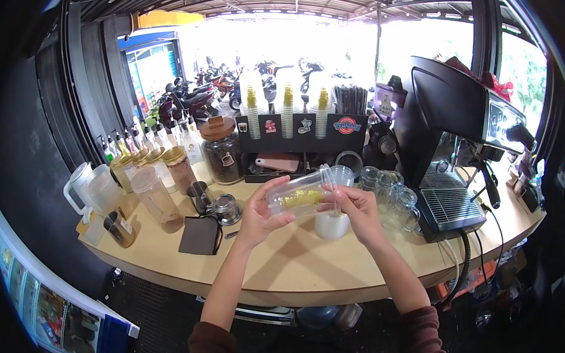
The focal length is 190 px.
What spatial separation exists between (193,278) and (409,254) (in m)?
0.604

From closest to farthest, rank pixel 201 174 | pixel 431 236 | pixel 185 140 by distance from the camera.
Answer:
pixel 431 236 < pixel 185 140 < pixel 201 174

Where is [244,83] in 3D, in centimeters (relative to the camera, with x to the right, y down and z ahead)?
(-11.3, -27.5, 51.8)

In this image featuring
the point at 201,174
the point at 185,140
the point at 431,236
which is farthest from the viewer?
the point at 201,174

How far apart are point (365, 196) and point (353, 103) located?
1.167ft

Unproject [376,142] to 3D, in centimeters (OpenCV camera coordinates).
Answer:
(29.2, -10.7, 54.7)

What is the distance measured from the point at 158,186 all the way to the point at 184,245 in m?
0.191

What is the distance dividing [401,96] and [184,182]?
77.3 cm

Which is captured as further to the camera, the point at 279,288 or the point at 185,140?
the point at 185,140

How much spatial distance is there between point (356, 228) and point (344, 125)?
14.72 inches

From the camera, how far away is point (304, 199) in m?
0.302

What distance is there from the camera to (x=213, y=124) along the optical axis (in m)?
0.585

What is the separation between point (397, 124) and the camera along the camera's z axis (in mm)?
576

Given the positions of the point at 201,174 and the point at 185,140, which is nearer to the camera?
the point at 185,140

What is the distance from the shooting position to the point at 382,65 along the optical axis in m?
3.477

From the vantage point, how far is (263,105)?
581mm

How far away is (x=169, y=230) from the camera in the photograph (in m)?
0.502

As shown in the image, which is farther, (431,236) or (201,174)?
(201,174)

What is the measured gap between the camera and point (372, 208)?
0.884ft

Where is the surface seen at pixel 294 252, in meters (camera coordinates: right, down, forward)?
(0.031, 0.197, 0.472)

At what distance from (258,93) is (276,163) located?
0.260 meters

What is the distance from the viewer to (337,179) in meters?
0.414

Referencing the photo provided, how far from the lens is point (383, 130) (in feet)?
1.739
